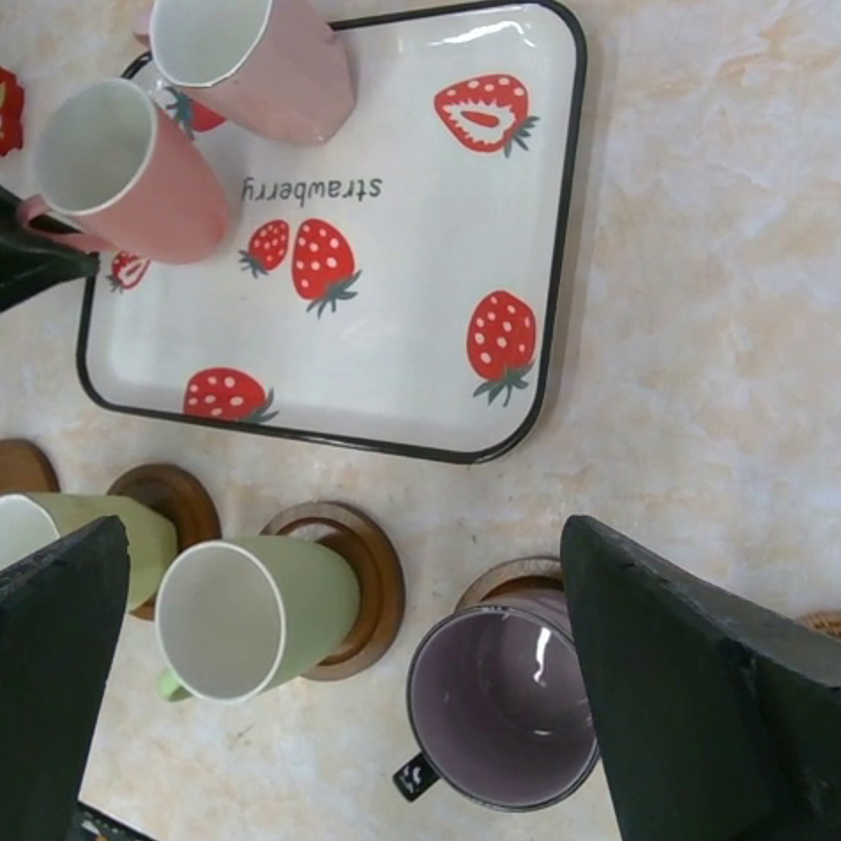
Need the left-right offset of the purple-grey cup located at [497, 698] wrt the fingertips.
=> right: 7.5cm
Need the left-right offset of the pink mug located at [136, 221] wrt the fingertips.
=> left: 12.9cm
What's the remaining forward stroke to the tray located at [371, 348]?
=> approximately 26.3cm
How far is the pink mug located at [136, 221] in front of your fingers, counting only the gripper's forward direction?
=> approximately 30.0cm
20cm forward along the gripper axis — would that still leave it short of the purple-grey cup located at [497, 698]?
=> no
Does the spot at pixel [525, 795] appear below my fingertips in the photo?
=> yes
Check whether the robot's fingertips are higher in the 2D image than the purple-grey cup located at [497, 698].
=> yes
